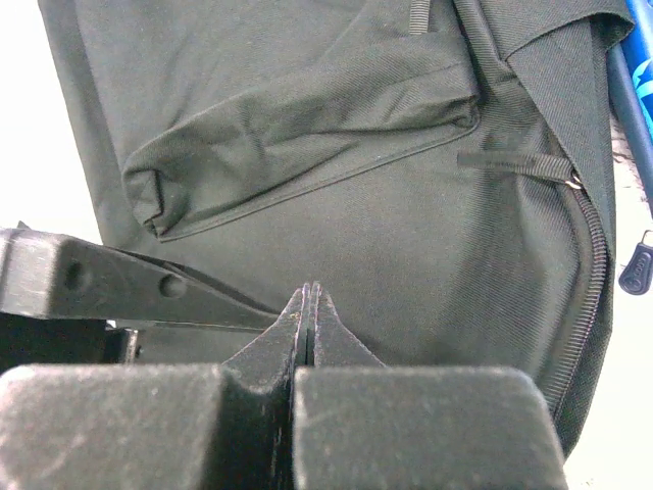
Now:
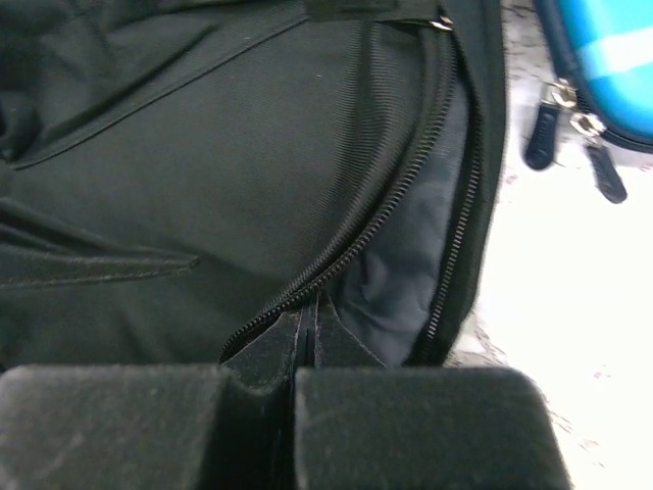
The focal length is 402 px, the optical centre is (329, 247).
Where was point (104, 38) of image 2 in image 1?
[263, 149]
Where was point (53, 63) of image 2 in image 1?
[215, 164]
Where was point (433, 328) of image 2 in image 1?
hidden
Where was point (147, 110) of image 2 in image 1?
[283, 205]
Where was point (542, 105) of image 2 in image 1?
[642, 246]
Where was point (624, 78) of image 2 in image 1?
out of view
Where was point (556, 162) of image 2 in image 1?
[649, 288]
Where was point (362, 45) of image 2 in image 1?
[485, 179]
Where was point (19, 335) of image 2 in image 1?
hidden
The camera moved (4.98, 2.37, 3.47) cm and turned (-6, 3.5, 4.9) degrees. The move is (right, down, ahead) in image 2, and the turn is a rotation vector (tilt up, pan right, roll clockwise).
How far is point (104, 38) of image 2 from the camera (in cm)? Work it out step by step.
Same point in image 1: (263, 149)
Lens distortion: small
Corrected for the turn = (263, 149) rotated by (6, -3.5, -4.9) degrees = (225, 109)
Disparity in x = 225 - 104 = 121 px
Pixels from centre = 225 - 329 = -104 px
Depth = (focal length · move right - pixels from centre · move ahead) / disparity = (402 · 4.98 - (-104) · 3.47) / 121 = (2001.96 - (-360.88)) / 121 = 2362.84 / 121 = 19.5 cm
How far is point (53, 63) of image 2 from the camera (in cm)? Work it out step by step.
Same point in image 1: (215, 164)
Lens distortion: small
Corrected for the turn = (215, 164) rotated by (6, -3.5, -4.9) degrees = (176, 129)
Disparity in x = 176 - 53 = 123 px
Pixels from centre = 176 - 329 = -153 px
Depth = (focal length · move right - pixels from centre · move ahead) / disparity = (402 · 4.98 - (-153) · 3.47) / 123 = (2001.96 - (-530.91)) / 123 = 2532.87 / 123 = 20.6 cm
